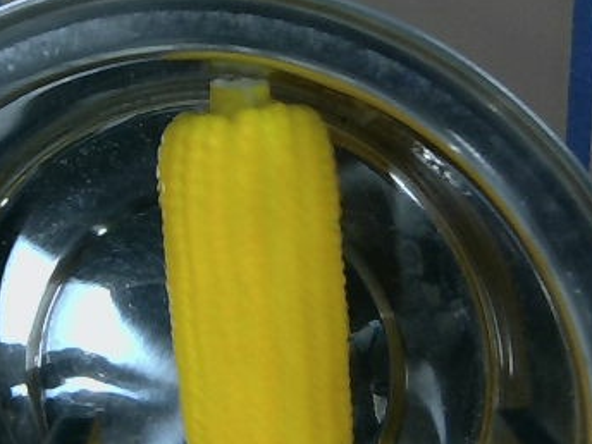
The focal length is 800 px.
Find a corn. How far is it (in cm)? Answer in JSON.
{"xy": [259, 327], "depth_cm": 23.2}
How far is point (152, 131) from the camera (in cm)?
27.7
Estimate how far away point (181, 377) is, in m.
0.246
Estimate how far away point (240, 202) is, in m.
0.228
